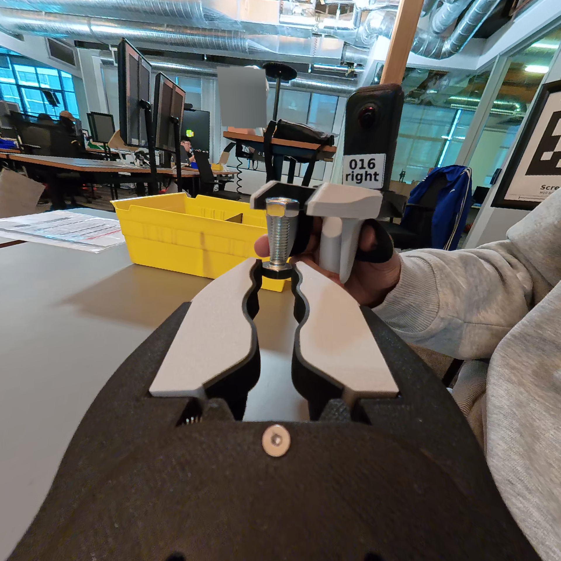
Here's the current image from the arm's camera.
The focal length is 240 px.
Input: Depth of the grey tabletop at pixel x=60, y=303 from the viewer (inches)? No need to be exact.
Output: It's roughly 11 in from the lens.
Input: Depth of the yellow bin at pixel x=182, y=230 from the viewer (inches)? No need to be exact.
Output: It's roughly 14 in from the lens.
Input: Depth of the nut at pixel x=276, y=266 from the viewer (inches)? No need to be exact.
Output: It's roughly 5 in from the lens.
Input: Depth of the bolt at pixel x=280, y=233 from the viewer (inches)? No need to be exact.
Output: It's roughly 5 in from the lens.
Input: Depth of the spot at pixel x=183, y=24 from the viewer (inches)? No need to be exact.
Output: It's roughly 150 in from the lens.
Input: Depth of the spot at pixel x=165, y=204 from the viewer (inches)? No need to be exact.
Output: It's roughly 19 in from the lens.
